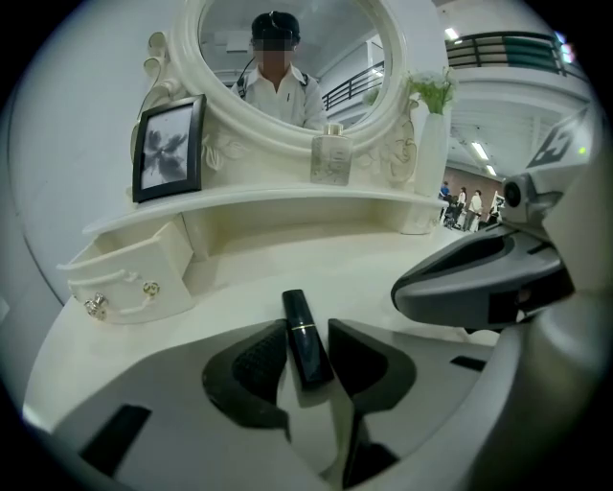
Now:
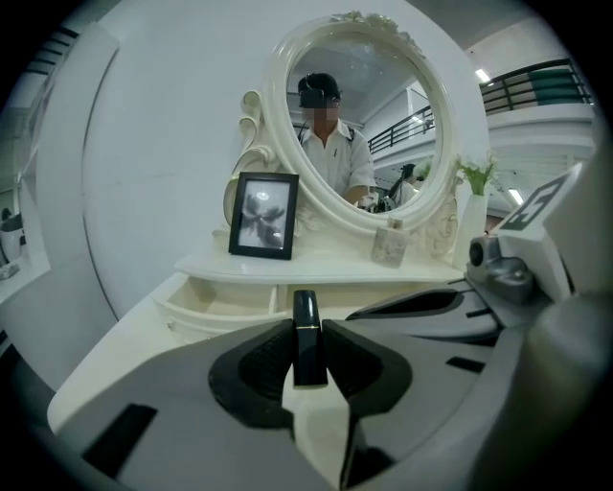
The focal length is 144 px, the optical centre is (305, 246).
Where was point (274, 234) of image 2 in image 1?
[178, 166]
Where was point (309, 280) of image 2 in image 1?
[215, 202]
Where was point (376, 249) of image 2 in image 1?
[314, 165]
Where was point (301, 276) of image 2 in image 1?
[200, 198]
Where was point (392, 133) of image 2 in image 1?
[350, 86]
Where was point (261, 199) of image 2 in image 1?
[163, 131]
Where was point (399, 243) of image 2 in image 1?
[340, 150]
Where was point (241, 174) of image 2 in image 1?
[143, 113]
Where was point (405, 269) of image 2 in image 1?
[355, 188]
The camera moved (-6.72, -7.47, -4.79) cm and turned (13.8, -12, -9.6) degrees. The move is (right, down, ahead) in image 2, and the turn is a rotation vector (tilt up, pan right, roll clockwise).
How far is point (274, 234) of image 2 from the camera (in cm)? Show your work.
Match in image 1: (178, 166)
Lens distortion: too large to triangulate
Depth ≈ 24.8 cm
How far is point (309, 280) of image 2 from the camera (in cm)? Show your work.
Match in image 1: (215, 202)
Lens distortion: too large to triangulate
Depth ≈ 20.7 cm
